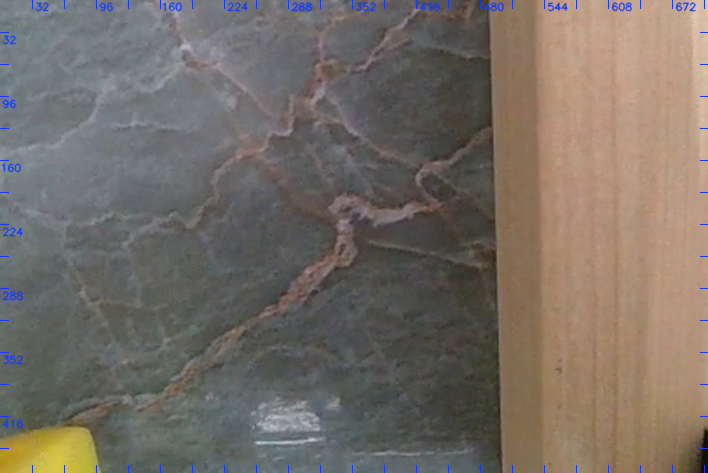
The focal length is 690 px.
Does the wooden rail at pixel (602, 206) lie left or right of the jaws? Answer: Right.
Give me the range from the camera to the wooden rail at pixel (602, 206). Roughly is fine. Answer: Roughly 81 mm.
